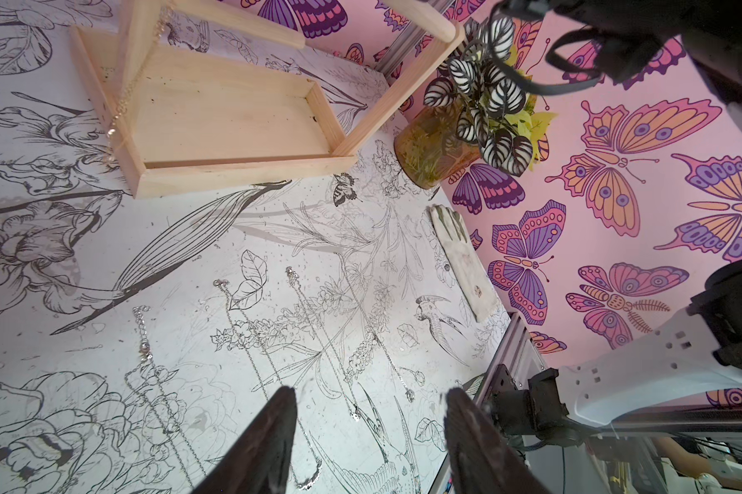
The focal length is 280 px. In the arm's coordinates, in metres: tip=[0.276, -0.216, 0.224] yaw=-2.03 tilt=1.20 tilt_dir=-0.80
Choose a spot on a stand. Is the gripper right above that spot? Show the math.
Stand: at (229, 116)
Going straight down, the gripper lands at: (203, 432)
Gap right in the picture ≈ -0.075 m, after correcting for the viewing angle (in raw pixels, the point is right of the landing spot)
Gap up in the picture ≈ 0.327 m
Picture right, in the arm's axes = (cos(yaw), sin(yaw)) = (cos(-2.03), sin(-2.03)) = (-0.443, -0.896)
Picture up, in the arm's axes = (-sin(yaw), cos(yaw)) = (0.896, -0.443)
Move = gap right × picture right + gap up × picture up = -0.075 × (-0.443, -0.896) + 0.327 × (0.896, -0.443) = (0.326, -0.078) m
New position = tip + move = (0.276, -0.216) + (0.326, -0.078) = (0.602, -0.294) m
Distance to move = √(0.326² + (-0.078)²) = 0.335 m
Lined up (within 0.02 m)? 0.335 ≥ 0.02, so no
